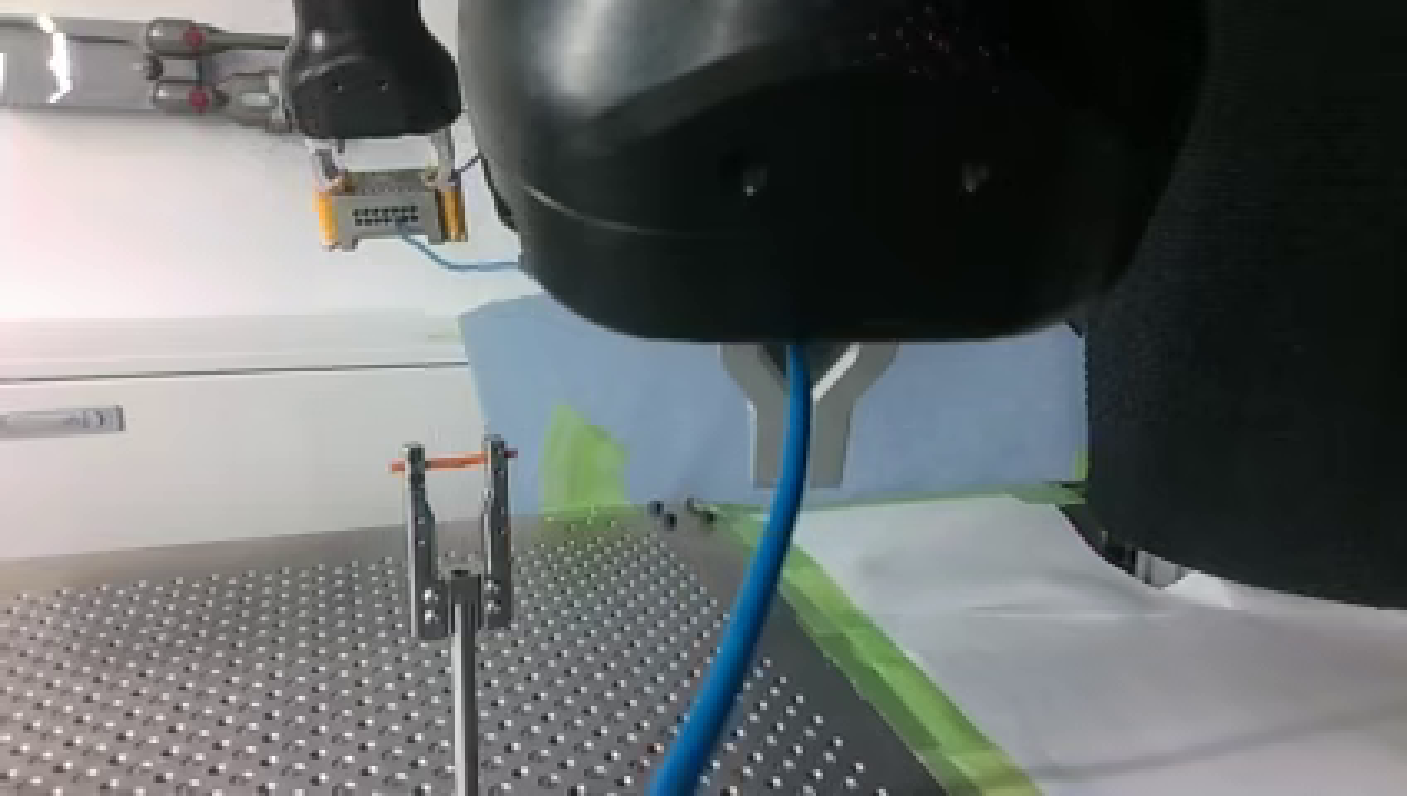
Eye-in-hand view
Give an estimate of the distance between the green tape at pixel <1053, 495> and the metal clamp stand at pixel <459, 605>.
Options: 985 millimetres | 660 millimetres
660 millimetres
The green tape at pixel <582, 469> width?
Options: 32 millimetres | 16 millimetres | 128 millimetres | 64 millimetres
64 millimetres
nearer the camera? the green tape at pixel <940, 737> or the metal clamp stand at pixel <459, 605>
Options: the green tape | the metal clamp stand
the metal clamp stand
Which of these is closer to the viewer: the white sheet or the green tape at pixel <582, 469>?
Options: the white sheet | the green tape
the white sheet
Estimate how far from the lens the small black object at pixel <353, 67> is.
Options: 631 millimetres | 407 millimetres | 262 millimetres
407 millimetres
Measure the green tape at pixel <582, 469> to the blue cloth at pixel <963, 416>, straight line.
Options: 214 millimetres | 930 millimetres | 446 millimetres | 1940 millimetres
446 millimetres
